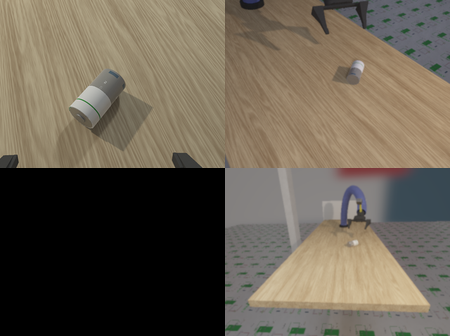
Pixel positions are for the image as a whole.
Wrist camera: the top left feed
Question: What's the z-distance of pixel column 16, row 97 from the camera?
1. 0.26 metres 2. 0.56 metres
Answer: 1.

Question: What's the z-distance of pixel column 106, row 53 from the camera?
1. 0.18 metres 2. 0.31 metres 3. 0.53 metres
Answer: 2.

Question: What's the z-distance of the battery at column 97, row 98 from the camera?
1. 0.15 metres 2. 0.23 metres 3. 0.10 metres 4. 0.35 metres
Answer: 2.

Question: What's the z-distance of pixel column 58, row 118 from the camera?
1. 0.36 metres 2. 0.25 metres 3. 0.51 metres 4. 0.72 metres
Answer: 2.

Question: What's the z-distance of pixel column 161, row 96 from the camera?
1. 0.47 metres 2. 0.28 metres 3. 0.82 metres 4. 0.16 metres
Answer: 2.

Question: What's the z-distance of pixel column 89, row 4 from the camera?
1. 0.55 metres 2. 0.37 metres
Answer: 2.

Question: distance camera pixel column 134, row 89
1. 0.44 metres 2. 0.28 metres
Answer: 2.

